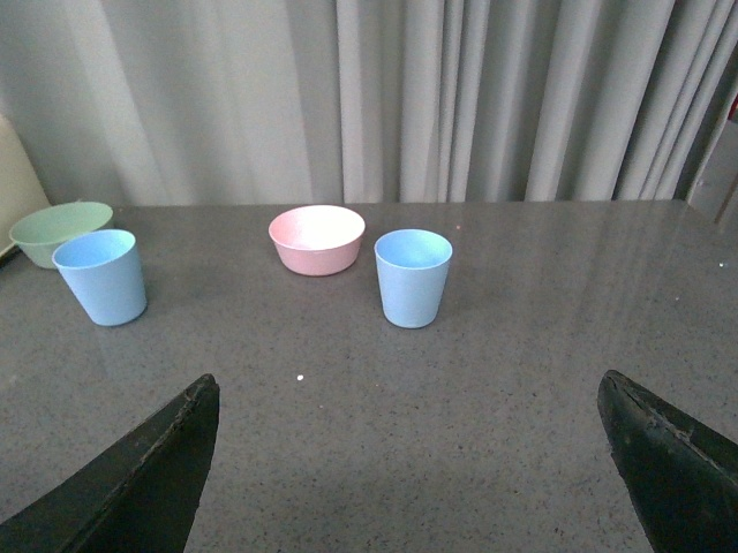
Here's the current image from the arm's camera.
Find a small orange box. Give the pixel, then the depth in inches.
I can't spot any small orange box.
Is the green bowl at (x=61, y=230) less than 14 inches away from where the picture was taken? (yes/no)
no
Give a pixel on a pink bowl, and its distance along the optical axis in inches.
(x=317, y=239), 24.9 inches
